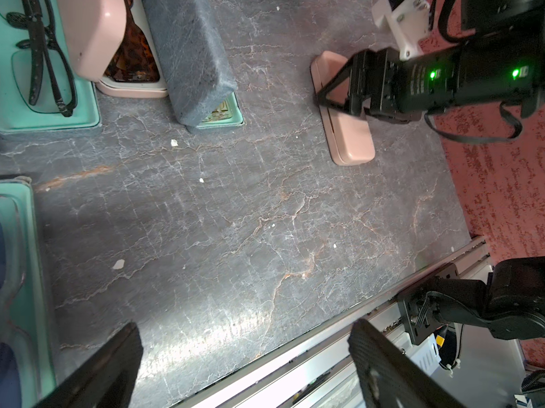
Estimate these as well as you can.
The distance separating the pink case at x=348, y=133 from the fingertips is 30.8 cm.
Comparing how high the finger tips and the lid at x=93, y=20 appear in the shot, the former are lower.
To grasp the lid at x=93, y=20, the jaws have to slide left.
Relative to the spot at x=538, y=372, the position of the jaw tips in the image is higher.
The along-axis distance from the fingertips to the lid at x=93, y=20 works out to 11.8 cm.
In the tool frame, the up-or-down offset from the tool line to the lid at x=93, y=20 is 11.9 cm up.
